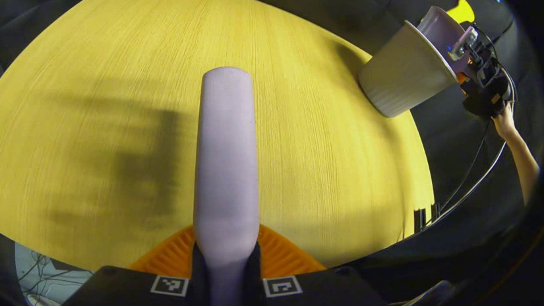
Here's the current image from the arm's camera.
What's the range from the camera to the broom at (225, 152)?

12 cm.

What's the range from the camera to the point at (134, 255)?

15 cm.

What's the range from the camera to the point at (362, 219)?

34 cm.

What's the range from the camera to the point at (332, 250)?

28 cm.

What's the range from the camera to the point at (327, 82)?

43 cm.

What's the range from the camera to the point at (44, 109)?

13 cm.

